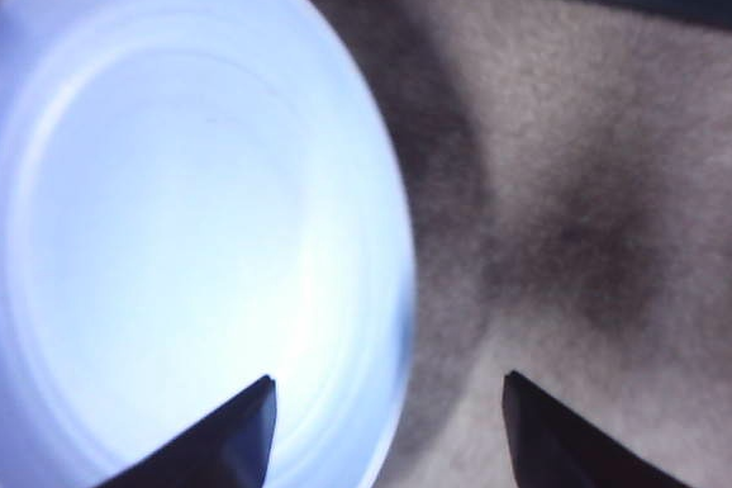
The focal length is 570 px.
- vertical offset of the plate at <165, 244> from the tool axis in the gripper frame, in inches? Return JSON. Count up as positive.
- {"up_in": 0.2}
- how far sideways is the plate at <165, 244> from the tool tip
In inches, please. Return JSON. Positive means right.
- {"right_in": -3.0}
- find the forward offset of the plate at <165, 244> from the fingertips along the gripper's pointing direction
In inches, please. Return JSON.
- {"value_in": 3.1}
